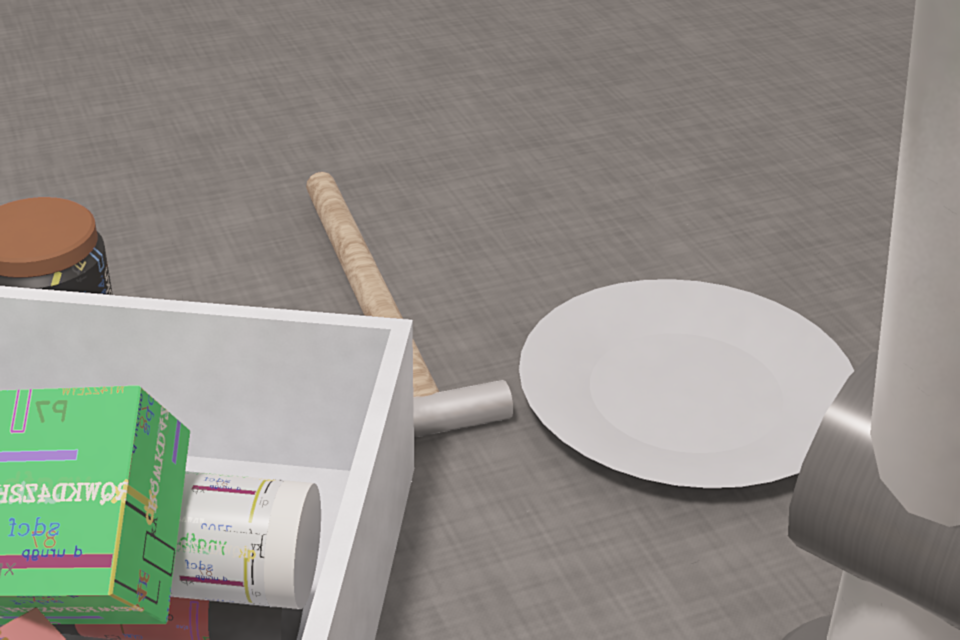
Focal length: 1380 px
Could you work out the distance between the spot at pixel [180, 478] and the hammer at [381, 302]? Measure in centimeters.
35.6

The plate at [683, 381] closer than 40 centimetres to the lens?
No.

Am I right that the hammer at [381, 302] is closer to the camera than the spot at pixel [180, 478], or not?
No.

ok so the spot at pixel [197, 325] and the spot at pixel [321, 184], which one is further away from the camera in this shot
spot at pixel [321, 184]

